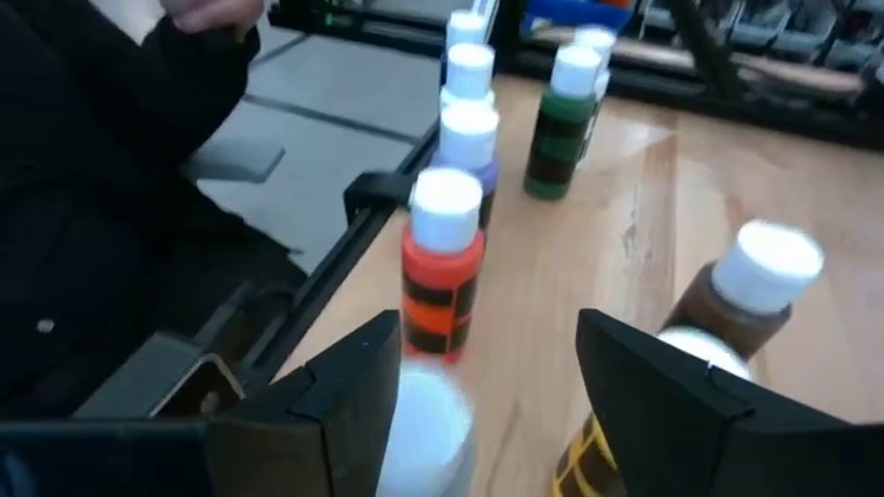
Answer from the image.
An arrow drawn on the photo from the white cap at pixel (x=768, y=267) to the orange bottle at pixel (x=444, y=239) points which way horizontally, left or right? left
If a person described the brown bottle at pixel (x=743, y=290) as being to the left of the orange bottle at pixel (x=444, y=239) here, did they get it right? no
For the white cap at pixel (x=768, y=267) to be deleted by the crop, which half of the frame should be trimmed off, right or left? right
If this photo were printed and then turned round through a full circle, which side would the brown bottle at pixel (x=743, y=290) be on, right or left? right
